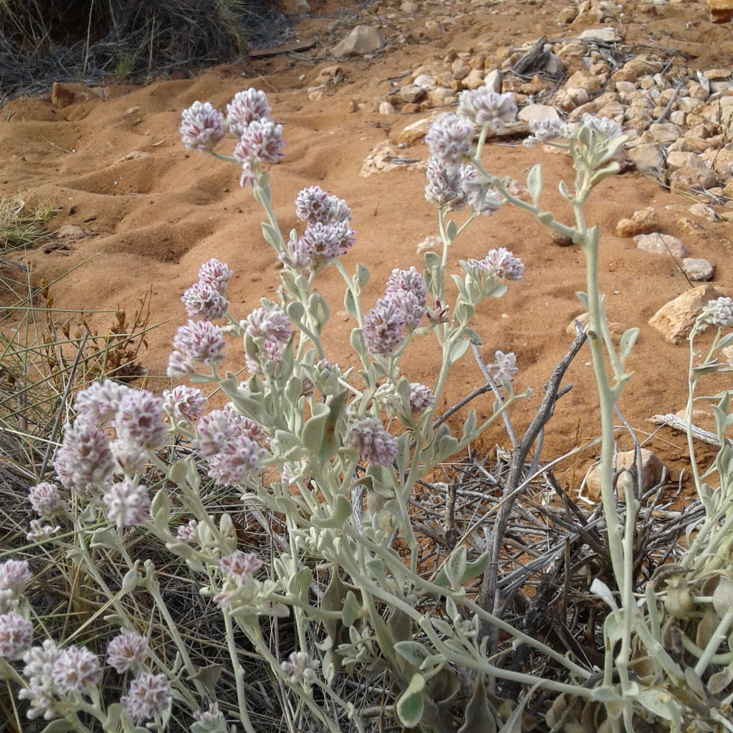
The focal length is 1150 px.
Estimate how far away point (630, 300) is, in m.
1.17
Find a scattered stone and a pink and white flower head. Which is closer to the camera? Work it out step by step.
Scattered stone: at (624, 465), depth ≈ 88.7 cm
Pink and white flower head: at (83, 456), depth ≈ 49.5 cm
Depths: 49.5 < 88.7
Closer: pink and white flower head
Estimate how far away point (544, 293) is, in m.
1.20
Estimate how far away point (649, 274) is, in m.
1.23
